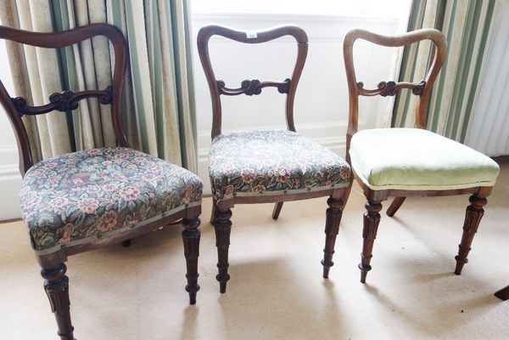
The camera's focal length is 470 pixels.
How much length does the chair with green upholstered seat near x=411, y=151 have (centimeters)? Just the number.
Answer: 80
What's the depth to the chair with green upholstered seat near x=411, y=151 (centimeters)? Just the number.
Answer: 147
Give me a length estimate for the upholstered seat cushion near x=100, y=195. [centimeters] Just the number.
Answer: 47
